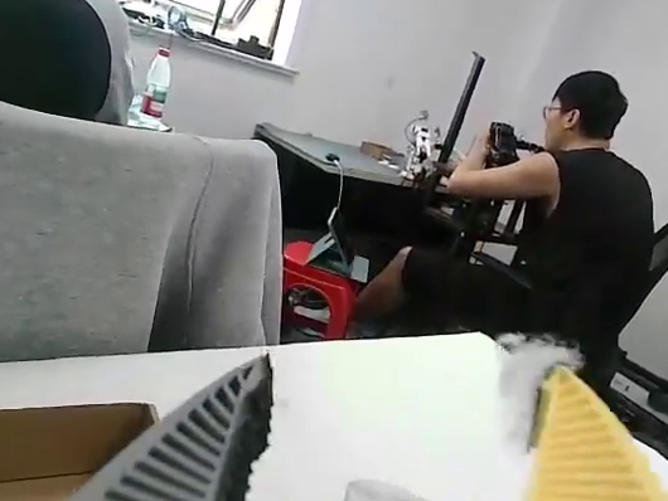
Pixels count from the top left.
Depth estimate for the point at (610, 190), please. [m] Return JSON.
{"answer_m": 1.51}
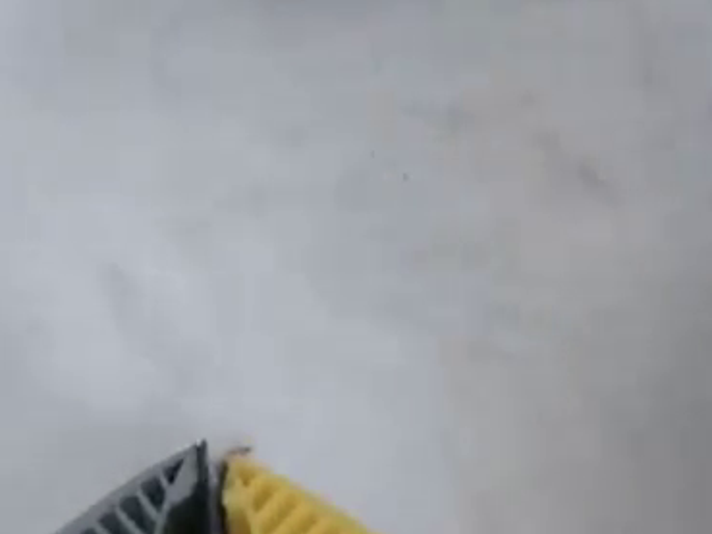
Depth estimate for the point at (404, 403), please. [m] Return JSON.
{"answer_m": 0.15}
